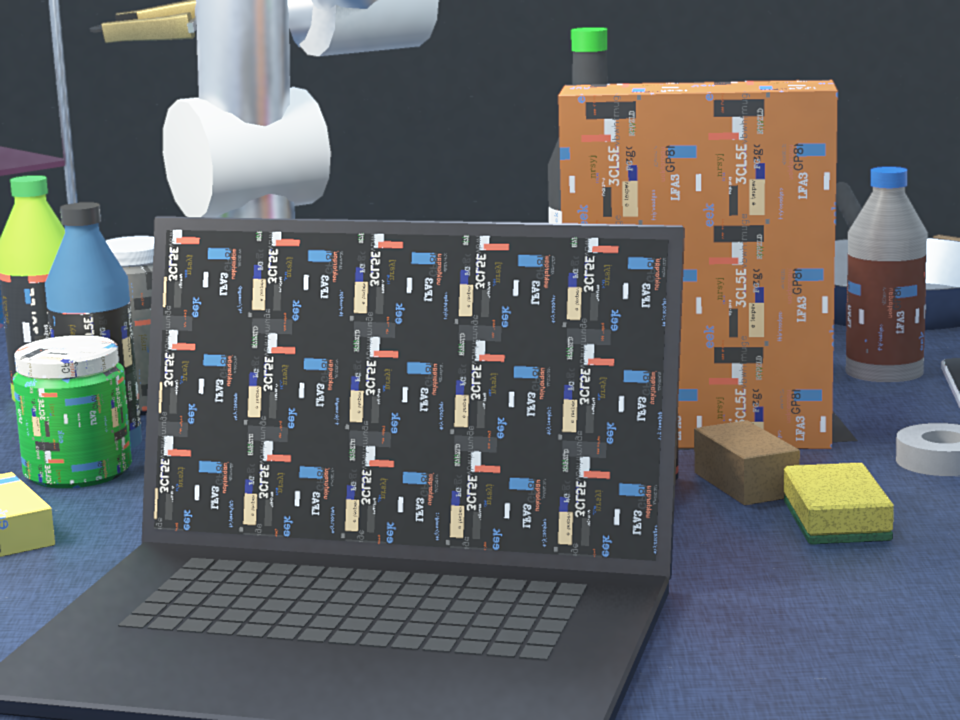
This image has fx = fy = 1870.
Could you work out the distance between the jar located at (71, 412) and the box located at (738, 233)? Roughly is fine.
It's about 0.5 m.
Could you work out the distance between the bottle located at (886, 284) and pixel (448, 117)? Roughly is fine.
It's about 3.5 m.
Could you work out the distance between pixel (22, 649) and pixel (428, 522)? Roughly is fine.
It's about 0.3 m.
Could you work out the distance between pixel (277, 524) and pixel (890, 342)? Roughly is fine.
It's about 0.6 m.
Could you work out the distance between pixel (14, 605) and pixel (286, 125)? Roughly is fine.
It's about 0.6 m.
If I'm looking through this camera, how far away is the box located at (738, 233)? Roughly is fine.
1.4 m, roughly.
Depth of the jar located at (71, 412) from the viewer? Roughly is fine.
Approximately 1.4 m.
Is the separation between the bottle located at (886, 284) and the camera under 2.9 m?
Yes
